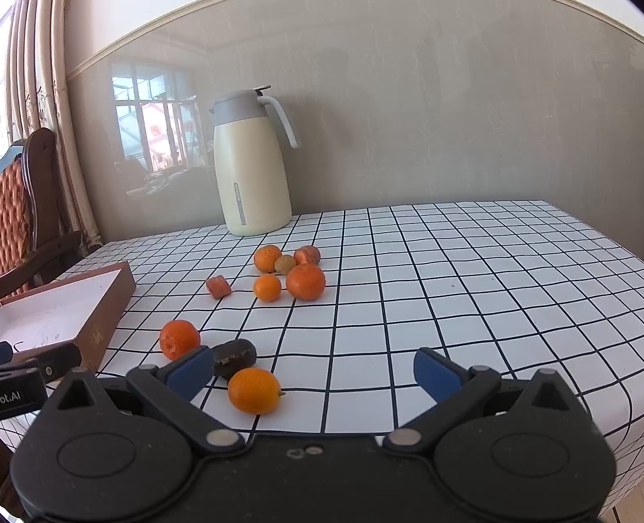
* **the surface at x=280, y=71 or the surface at x=318, y=388 in front:** the surface at x=318, y=388
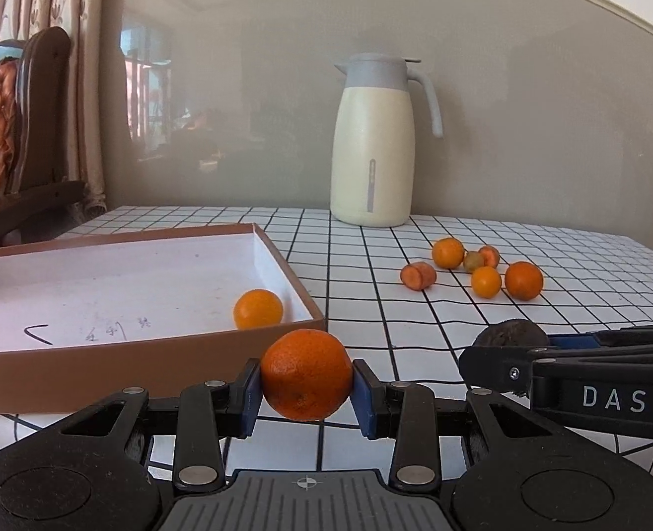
* **the surface at x=322, y=294 or the surface at x=207, y=195 in front:** the surface at x=322, y=294
